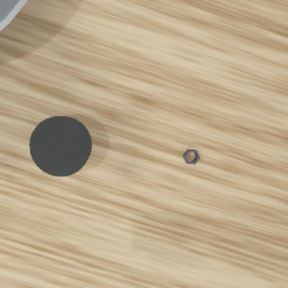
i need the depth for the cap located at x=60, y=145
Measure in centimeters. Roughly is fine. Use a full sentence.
From where the picture was taken, the cap located at x=60, y=145 is about 19 cm away.

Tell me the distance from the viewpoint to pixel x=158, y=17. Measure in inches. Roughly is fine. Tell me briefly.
Pixel x=158, y=17 lies at roughly 8 in from the camera.

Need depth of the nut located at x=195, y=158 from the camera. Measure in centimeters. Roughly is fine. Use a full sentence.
Measured from the camera, the nut located at x=195, y=158 is 21 cm away.

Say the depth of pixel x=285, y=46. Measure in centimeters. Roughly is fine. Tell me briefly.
The depth of pixel x=285, y=46 is 22 cm.

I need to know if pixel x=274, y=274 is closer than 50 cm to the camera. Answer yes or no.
Yes.

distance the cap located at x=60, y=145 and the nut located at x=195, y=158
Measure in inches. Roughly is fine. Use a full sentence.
The direct distance between the cap located at x=60, y=145 and the nut located at x=195, y=158 works out to 4 in.

